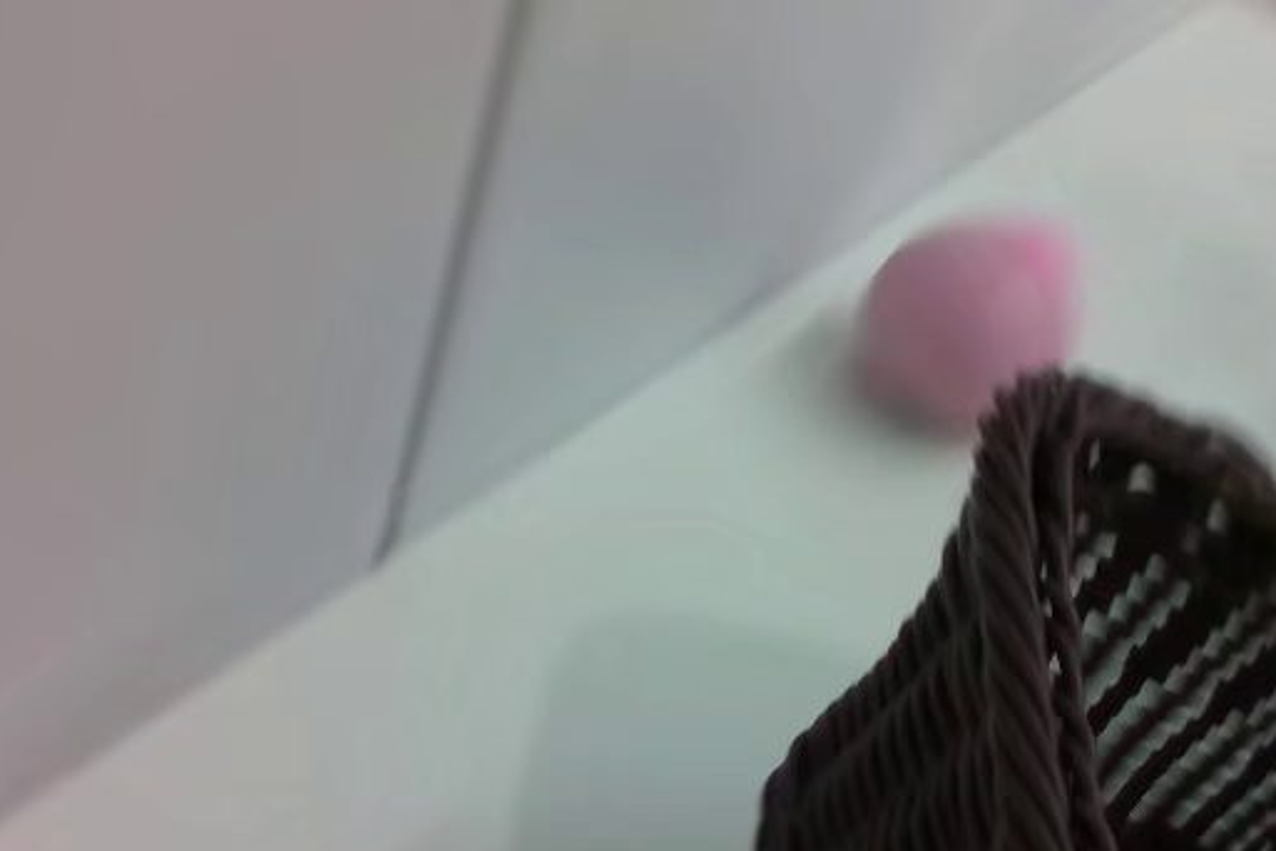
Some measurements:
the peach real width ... 0.07 m
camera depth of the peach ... 0.45 m
